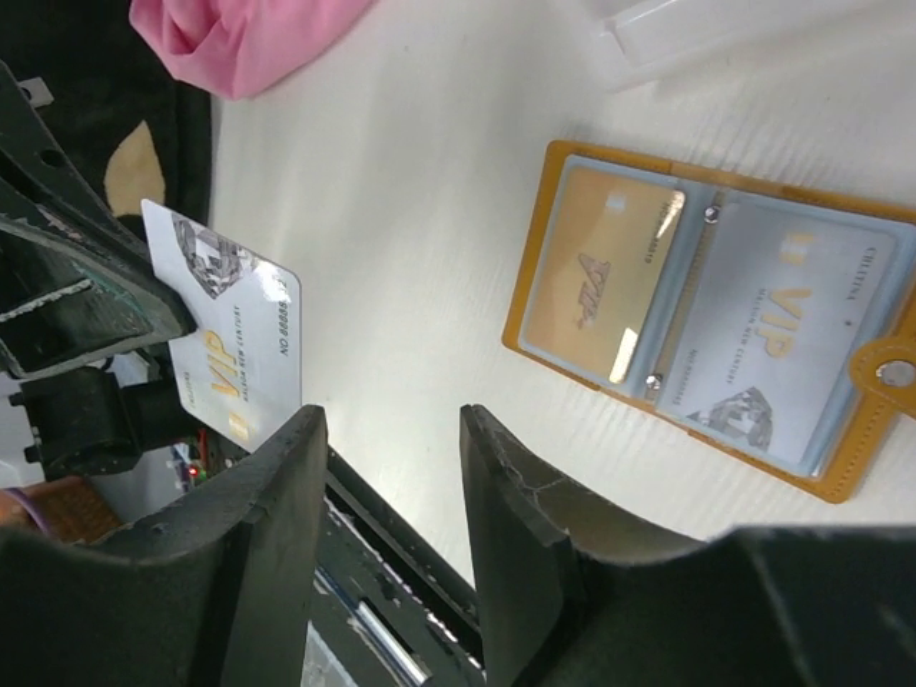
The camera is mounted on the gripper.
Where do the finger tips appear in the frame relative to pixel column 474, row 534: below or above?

Above

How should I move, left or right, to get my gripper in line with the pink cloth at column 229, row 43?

Left

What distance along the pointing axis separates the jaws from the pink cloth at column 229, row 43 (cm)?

Around 36.2 cm

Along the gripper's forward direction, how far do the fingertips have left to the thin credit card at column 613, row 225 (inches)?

Around 5.0 in

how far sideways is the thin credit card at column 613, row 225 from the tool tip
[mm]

94 mm right

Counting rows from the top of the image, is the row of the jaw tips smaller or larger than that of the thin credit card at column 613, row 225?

Larger

